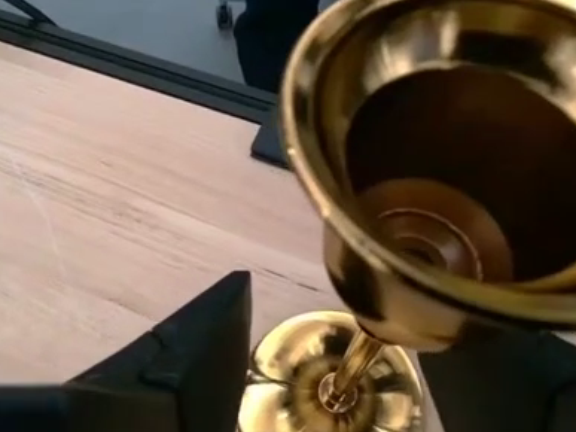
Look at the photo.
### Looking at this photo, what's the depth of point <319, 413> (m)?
0.171 metres

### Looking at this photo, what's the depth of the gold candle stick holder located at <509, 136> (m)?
0.076 metres

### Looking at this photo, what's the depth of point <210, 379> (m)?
0.074 metres

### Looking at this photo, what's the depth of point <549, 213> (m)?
0.074 metres

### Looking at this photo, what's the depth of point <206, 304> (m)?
0.087 metres

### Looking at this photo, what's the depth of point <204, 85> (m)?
0.253 metres

